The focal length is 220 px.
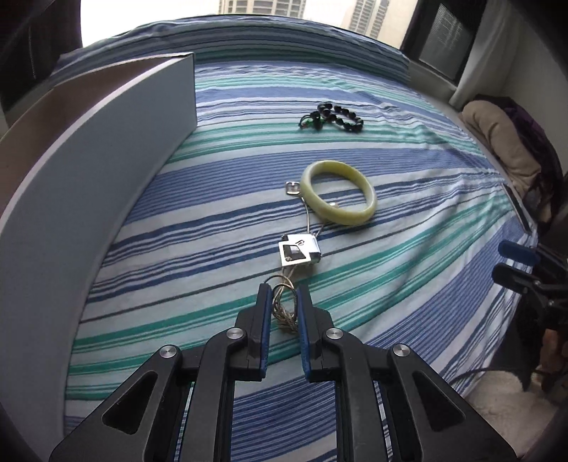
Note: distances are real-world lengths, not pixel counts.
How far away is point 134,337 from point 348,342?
5.39 inches

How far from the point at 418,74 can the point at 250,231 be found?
102.5 cm

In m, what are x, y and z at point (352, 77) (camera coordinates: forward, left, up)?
(0.468, -0.192, 0.432)

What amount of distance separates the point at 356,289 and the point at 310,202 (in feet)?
0.27

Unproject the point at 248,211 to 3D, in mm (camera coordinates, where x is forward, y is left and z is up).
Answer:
(183, 29, 20)

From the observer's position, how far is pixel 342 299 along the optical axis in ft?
0.51

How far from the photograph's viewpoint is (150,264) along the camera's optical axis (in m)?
0.14

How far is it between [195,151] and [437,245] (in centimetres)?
28.6

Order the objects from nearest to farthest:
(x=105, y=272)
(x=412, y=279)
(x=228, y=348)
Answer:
(x=228, y=348) < (x=105, y=272) < (x=412, y=279)

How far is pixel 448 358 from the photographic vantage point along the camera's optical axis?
134 millimetres

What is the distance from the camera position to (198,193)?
0.18 metres

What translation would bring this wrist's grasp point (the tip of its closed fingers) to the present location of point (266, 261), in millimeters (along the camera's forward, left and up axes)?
(32, 11, 15)

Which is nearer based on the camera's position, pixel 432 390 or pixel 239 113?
pixel 432 390

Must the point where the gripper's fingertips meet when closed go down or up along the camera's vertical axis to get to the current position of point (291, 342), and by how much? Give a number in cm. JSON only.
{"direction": "down", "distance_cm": 3.6}

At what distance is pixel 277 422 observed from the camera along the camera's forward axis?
10.2 centimetres

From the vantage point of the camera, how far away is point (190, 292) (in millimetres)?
140

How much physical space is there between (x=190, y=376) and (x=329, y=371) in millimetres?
49

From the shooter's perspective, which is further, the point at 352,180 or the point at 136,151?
the point at 352,180

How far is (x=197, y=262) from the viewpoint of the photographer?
0.500 ft

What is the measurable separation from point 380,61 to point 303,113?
1.893ft

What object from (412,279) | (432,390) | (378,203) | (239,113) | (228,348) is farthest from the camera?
(239,113)

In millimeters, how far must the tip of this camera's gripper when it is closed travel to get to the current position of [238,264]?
43

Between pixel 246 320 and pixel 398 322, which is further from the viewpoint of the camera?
pixel 398 322

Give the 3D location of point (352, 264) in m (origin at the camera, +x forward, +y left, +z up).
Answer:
(0.172, -0.057, -0.024)

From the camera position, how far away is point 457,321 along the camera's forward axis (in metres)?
0.15

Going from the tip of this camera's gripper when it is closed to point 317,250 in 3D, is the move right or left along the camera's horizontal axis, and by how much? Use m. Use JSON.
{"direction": "right", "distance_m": 0.025}

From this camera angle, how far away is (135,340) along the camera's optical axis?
113 millimetres
